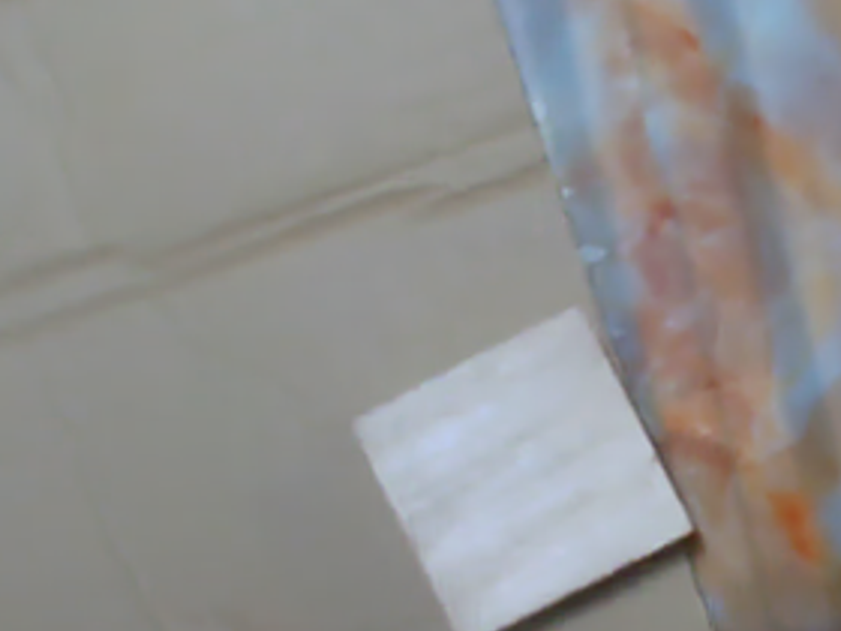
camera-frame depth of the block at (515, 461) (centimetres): 31.1
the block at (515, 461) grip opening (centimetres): 5.9
